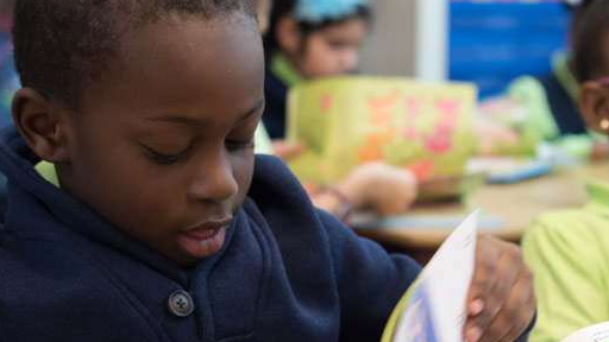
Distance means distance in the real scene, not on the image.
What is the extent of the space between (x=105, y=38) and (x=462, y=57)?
4.04 m

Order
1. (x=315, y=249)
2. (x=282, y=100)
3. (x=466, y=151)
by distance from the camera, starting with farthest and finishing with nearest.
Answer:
(x=282, y=100)
(x=466, y=151)
(x=315, y=249)

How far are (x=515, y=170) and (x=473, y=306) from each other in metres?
1.75

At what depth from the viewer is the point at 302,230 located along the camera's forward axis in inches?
42.9

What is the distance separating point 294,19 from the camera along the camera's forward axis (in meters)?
3.00

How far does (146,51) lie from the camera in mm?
881

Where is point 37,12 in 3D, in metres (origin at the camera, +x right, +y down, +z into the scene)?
(-0.24, -0.14, 0.95)

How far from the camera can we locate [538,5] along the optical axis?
194 inches

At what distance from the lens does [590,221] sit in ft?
4.65

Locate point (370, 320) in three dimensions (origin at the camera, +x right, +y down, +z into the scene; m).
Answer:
(0.07, 0.16, 1.12)

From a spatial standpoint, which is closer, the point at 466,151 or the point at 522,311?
the point at 522,311

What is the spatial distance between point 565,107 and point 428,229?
2.08 m

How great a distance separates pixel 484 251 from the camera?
2.98ft

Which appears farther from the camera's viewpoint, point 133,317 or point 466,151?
point 466,151

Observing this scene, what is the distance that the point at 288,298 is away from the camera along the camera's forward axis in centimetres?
103

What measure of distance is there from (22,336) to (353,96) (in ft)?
3.88

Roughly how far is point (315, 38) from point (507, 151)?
62cm

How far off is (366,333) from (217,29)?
40 cm

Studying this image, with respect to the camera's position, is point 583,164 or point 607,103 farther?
point 583,164

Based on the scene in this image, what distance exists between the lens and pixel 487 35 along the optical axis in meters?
4.85

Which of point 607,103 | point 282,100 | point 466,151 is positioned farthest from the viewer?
point 282,100

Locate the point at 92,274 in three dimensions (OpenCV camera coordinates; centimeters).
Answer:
(-19, 9, 93)

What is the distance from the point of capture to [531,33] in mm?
4938
